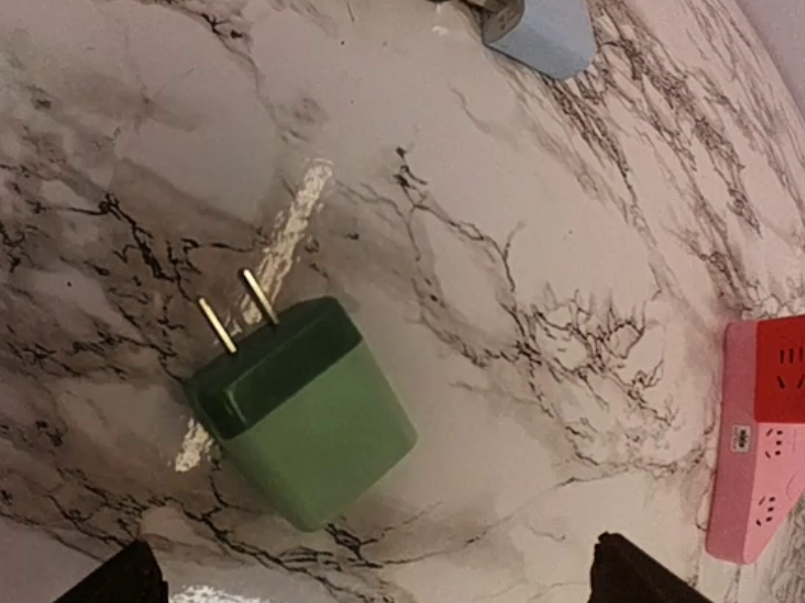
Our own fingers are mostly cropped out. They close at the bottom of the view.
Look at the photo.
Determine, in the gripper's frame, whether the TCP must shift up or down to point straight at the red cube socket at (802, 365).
down
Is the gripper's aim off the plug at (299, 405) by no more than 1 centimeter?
nope
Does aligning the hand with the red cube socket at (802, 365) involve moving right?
yep
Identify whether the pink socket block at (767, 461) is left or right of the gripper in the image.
right
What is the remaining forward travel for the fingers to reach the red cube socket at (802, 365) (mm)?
112 millimeters
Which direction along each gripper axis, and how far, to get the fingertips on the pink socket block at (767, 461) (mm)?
right: 235 millimeters, then down: 93 millimeters, then forward: 113 millimeters
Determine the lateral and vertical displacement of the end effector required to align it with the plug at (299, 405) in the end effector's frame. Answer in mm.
left: 17 millimeters, then up: 21 millimeters
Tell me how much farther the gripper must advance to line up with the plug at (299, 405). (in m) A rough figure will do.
0.03 meters
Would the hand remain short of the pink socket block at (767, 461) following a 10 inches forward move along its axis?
nope
